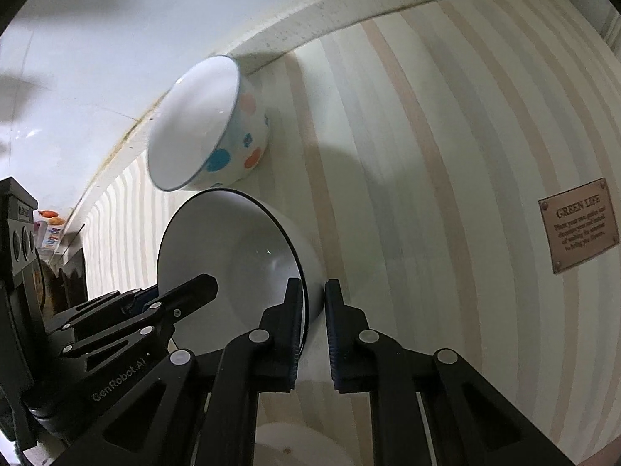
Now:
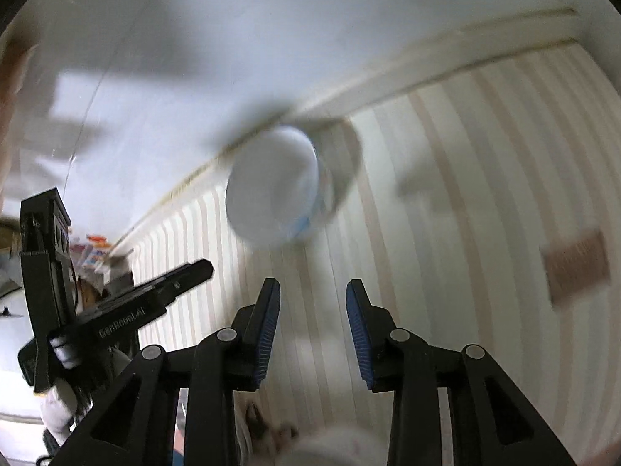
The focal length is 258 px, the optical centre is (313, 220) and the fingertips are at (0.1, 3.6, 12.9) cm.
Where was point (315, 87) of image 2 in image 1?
[254, 18]
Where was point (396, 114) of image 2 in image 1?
[348, 47]
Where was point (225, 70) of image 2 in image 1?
[156, 1]
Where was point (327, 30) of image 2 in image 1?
out of view
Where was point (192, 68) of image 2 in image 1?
[121, 2]
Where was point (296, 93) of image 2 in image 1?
[233, 26]
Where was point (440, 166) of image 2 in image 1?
[404, 104]
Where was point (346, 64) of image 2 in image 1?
out of view
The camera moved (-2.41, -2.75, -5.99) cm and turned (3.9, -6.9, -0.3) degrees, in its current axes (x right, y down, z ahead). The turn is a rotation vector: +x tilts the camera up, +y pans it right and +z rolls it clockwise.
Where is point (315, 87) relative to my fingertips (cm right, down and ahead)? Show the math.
In image 1: (254, 18)
Lens distortion: too large to triangulate
Estimated depth: about 29.8 cm
Right of the camera: about 0.2 cm
Down from the camera: about -17.0 cm
Offset = (right, down, depth) - fingertips = (0.2, -17.0, 29.8) - (0.1, 3.6, 12.9) = (0.1, -20.6, 16.9) cm
Is that point where the fingertips would close? no
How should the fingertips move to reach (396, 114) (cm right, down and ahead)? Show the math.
In image 1: (348, 47)
Lens distortion: too large to triangulate
Estimated depth: about 25.1 cm
Right of the camera: about 8.9 cm
Down from the camera: about -11.5 cm
Offset = (right, down, depth) - fingertips = (8.9, -11.5, 25.1) - (0.1, 3.6, 12.9) = (8.8, -15.1, 12.2) cm
Is that point where the fingertips would close? no
